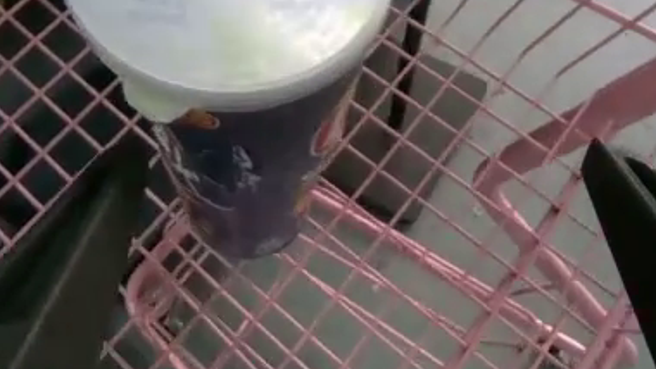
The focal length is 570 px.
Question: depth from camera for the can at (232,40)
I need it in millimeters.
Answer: 124

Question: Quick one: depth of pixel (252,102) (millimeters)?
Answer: 125

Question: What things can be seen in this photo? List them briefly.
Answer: Lidded cup, pink wire cart, gripper fingers, grey floor

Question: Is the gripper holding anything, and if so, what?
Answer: The gripper's fingers are spread apart and do not appear to be holding anything.

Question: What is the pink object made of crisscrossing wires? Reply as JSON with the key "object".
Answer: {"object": "wire cart"}

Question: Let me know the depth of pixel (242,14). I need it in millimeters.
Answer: 126

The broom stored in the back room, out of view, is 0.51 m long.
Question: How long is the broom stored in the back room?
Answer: 0.51 m

